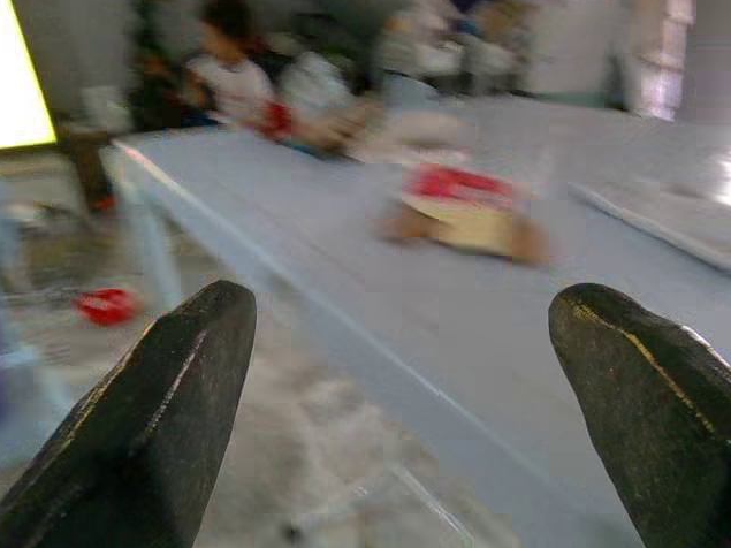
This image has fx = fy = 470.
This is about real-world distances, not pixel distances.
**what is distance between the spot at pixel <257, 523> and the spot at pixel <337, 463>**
20.6 cm

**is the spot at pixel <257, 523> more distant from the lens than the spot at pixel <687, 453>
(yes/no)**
yes

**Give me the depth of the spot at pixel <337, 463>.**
103.7 cm

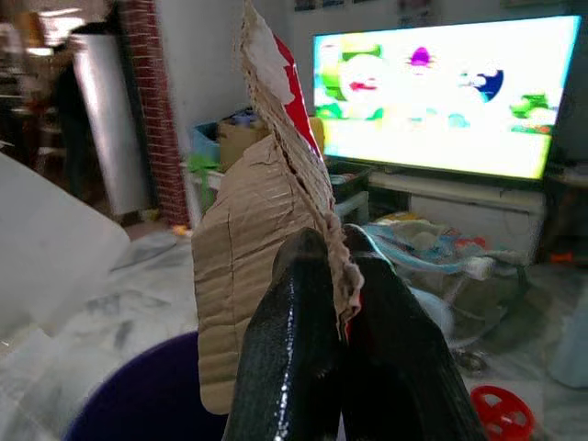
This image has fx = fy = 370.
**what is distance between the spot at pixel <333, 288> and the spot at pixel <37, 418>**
132.9 cm

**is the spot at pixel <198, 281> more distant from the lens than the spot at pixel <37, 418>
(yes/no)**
no

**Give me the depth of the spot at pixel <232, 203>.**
14.6 cm

